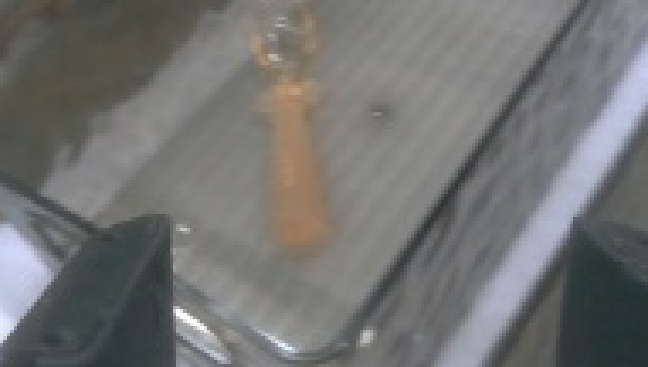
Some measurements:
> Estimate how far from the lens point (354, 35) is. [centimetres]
34.1 centimetres.
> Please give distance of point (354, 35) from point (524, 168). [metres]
0.135 metres.
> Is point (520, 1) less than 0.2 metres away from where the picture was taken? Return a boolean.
False
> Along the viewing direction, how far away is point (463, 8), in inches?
13.4 inches.
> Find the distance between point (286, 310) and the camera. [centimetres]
25.6 centimetres.
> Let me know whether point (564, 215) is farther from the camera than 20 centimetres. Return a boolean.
True
